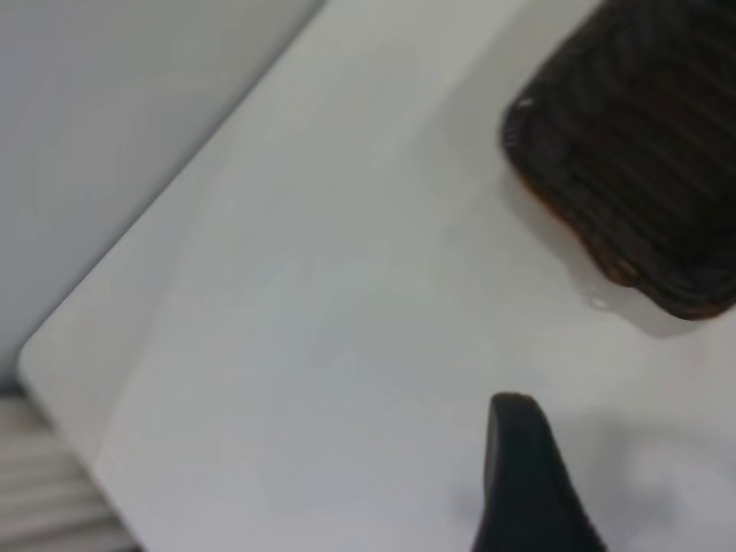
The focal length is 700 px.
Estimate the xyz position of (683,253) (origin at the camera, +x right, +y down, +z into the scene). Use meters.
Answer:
(0.235, -0.024, 0.543)

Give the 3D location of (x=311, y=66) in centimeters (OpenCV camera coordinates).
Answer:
(-6.6, -22.2, 71.8)

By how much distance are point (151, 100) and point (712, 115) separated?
1.674 feet

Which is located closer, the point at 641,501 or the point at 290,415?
the point at 641,501

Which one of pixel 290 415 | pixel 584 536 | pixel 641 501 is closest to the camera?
pixel 584 536

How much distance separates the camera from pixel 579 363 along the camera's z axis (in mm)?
603

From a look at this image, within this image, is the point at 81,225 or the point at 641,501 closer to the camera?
the point at 641,501

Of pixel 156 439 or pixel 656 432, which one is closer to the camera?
pixel 656 432

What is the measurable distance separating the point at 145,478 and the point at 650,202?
53.3 cm

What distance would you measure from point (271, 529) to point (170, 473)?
0.119 m

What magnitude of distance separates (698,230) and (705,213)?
14mm

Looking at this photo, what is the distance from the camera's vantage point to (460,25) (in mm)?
675

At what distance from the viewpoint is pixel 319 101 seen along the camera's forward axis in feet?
2.324

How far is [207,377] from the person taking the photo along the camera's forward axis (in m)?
0.699

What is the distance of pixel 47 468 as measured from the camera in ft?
2.395

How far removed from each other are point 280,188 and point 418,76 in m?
0.174

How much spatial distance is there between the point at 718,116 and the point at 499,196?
0.184 m

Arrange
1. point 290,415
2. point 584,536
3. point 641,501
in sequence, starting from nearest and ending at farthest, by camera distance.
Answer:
point 584,536, point 641,501, point 290,415

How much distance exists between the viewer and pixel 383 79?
0.691 metres

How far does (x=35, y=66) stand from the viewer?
0.605 meters

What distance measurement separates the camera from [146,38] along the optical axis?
0.655 m

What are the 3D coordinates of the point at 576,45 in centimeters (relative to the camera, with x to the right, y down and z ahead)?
(15.2, -18.1, 53.8)

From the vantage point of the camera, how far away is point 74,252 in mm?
776
